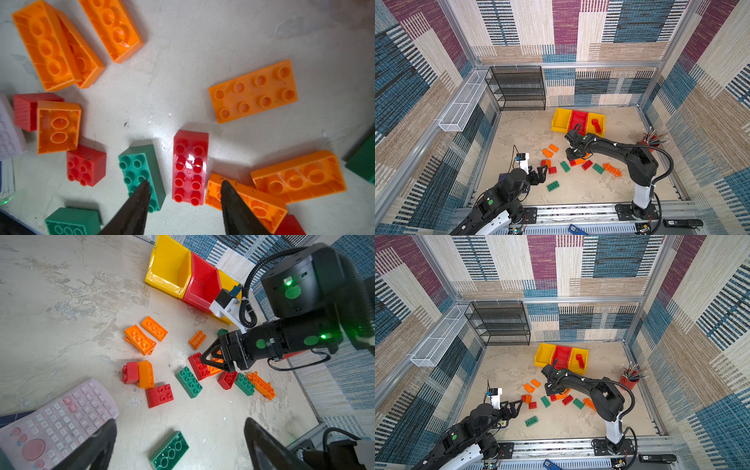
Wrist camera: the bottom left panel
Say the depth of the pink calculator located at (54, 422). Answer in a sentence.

Looking through the camera, the pink calculator located at (54, 422) is about 17.4 centimeters away.

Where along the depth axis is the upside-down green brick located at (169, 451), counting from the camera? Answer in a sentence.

The estimated depth of the upside-down green brick located at (169, 451) from the camera is 23.1 centimeters.

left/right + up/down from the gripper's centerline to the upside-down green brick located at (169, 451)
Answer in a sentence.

The lateral and vertical move bringing the gripper in line with the upside-down green brick located at (169, 451) is 1.7 centimeters left and 16.8 centimeters down.

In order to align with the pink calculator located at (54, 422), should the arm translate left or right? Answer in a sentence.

Measured against the claw, the pink calculator located at (54, 422) lies left.

